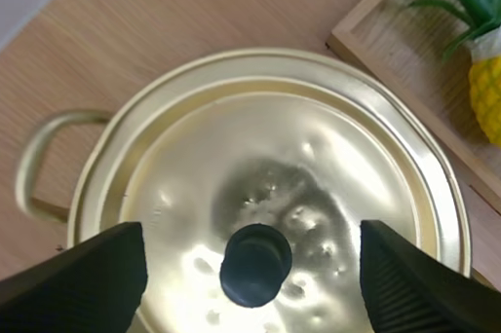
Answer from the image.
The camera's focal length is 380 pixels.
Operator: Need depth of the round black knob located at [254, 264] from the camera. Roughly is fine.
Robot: 14 centimeters
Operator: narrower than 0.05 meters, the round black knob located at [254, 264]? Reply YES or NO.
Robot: YES
